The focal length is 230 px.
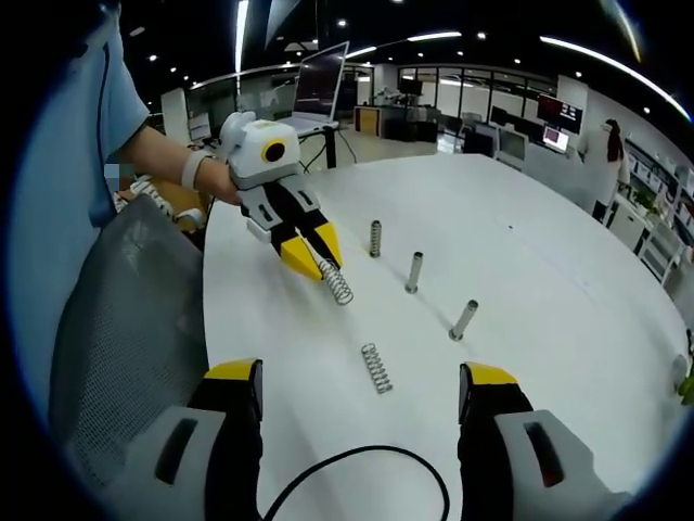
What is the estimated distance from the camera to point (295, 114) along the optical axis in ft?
2.256

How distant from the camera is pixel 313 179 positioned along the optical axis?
60.1 cm

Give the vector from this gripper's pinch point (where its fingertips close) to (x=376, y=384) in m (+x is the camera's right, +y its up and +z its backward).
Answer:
(0.016, -0.052, -0.074)

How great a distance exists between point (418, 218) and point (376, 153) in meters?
3.463

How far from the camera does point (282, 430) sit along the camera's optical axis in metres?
0.164

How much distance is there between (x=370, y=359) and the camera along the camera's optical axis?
21.8 cm

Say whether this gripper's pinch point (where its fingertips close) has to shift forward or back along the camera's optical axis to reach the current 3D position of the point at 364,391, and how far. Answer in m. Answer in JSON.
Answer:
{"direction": "forward", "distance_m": 0.072}

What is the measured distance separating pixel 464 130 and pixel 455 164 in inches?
175.60

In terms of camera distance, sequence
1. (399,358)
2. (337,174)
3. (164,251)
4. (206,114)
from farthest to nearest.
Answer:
1. (206,114)
2. (337,174)
3. (164,251)
4. (399,358)

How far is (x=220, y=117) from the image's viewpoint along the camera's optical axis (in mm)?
4150

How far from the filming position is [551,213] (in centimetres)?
49.8

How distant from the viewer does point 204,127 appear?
4094mm

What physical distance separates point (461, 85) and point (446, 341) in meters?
6.419

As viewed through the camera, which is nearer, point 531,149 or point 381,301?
point 381,301

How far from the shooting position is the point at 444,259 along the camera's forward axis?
0.340 m

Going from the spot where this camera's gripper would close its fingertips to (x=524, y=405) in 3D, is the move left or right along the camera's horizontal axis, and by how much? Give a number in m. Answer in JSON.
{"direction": "right", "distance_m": 0.052}

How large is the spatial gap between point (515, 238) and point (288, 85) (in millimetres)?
6341

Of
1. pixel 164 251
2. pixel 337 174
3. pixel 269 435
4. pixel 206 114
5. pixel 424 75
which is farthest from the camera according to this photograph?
pixel 424 75

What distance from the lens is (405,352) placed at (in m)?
0.228

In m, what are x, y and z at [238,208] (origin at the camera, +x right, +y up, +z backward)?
(-0.284, 0.136, -0.490)

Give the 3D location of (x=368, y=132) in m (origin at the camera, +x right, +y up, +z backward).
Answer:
(0.267, 2.966, -4.540)

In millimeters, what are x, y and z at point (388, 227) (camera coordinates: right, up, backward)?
(58, 69, -407)

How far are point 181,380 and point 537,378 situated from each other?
42.1cm

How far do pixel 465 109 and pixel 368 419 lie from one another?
20.764 feet

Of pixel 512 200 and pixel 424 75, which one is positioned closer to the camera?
pixel 512 200

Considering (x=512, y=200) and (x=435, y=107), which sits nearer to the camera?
(x=512, y=200)

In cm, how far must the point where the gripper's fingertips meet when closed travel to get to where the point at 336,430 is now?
9.8
